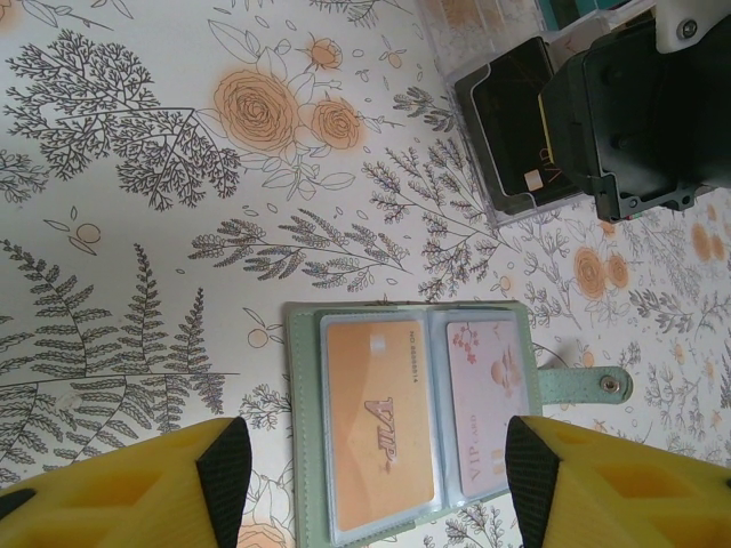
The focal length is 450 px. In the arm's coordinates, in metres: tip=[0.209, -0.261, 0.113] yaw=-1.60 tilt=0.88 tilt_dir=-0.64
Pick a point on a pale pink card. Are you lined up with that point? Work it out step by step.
Pale pink card: at (486, 362)
Spot straight below the gripper: (231, 412)
Error right in the picture ≈ 0.134 m
Error up in the picture ≈ 0.020 m
Picture right, in the arm's axes = (cos(yaw), sin(yaw)) = (cos(-1.60), sin(-1.60)) = (-0.029, -1.000)
Picture up, in the arm's axes = (-sin(yaw), cos(yaw)) = (1.000, -0.029)
Move = error right × picture right + error up × picture up = 0.134 × (-0.029, -1.000) + 0.020 × (1.000, -0.029) = (0.016, -0.135) m
Target = tip + move = (0.209, -0.261) + (0.016, -0.135) = (0.225, -0.396) m
Length of the move = √(0.016² + (-0.135)²) = 0.136 m
Lined up (within 0.02 m)? 0.136 ≥ 0.02, so no
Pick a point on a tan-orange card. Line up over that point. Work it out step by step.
Tan-orange card: at (377, 362)
Spot straight below the gripper: (231, 412)
Error right in the picture ≈ 0.063 m
Error up in the picture ≈ 0.020 m
Picture right, in the arm's axes = (cos(yaw), sin(yaw)) = (cos(-1.60), sin(-1.60)) = (-0.029, -1.000)
Picture up, in the arm's axes = (-sin(yaw), cos(yaw)) = (1.000, -0.029)
Move = error right × picture right + error up × picture up = 0.063 × (-0.029, -1.000) + 0.020 × (1.000, -0.029) = (0.018, -0.064) m
Target = tip + move = (0.209, -0.261) + (0.018, -0.064) = (0.227, -0.325) m
Length of the move = √(0.018² + (-0.064)²) = 0.066 m
Lined up before the move (within 0.02 m)? 0.066 ≥ 0.02, so no
